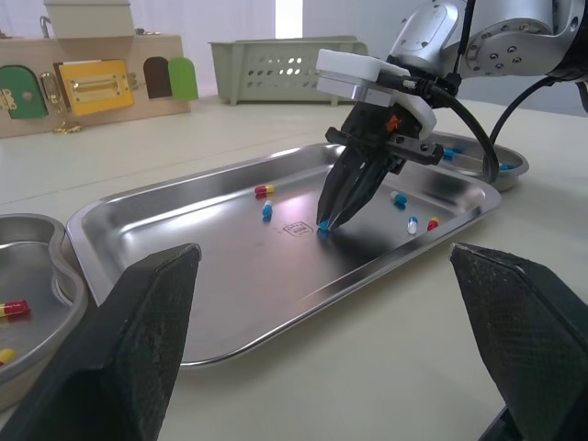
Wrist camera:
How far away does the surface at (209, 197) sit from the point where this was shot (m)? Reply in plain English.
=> The distance between the lens and the surface at (209, 197) is 0.334 m.
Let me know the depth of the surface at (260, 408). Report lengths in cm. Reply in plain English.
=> In camera coordinates, the surface at (260, 408) has a depth of 14.8 cm.
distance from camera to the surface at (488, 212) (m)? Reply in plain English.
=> Seen from the camera, the surface at (488, 212) lies at a depth of 0.266 m.
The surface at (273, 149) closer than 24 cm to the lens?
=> no
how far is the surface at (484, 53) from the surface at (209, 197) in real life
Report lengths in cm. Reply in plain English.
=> A straight line from the surface at (209, 197) to the surface at (484, 53) would be 25.3 cm long.
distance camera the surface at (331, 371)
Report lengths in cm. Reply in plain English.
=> The surface at (331, 371) sits 16.5 cm from the camera.
